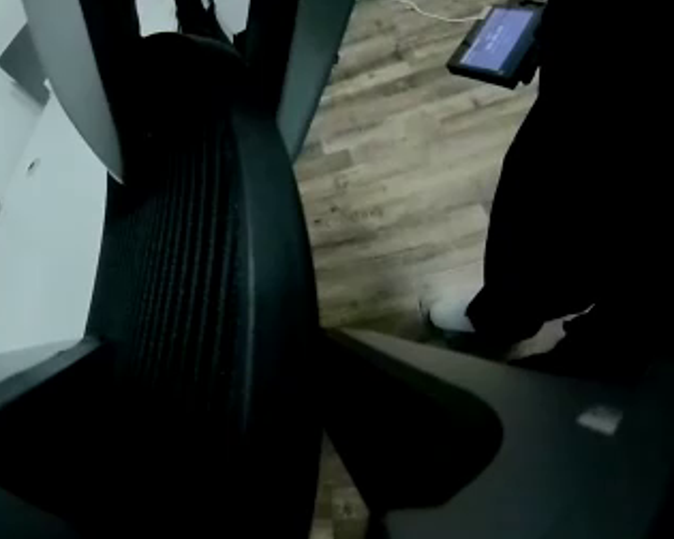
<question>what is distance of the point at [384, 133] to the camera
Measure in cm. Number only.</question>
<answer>132.3</answer>
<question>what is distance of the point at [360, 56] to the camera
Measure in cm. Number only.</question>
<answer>147.5</answer>
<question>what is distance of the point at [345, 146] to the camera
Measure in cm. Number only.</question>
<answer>134.2</answer>
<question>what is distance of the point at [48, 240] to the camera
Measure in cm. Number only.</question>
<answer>51.8</answer>
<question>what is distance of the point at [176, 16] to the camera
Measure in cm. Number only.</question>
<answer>72.7</answer>
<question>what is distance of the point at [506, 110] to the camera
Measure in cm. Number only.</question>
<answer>124.2</answer>
